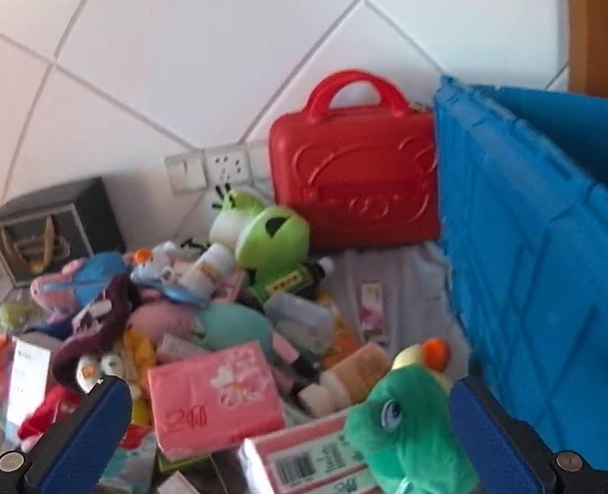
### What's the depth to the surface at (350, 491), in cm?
Maybe 26.8 centimeters.

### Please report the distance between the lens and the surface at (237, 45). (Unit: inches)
About 24.5 inches from the camera.

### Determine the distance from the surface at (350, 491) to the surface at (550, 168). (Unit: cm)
Approximately 27.9 centimeters.

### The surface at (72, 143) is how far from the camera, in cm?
I'd estimate 67.5 centimeters.

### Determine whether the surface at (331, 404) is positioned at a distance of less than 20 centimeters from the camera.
No

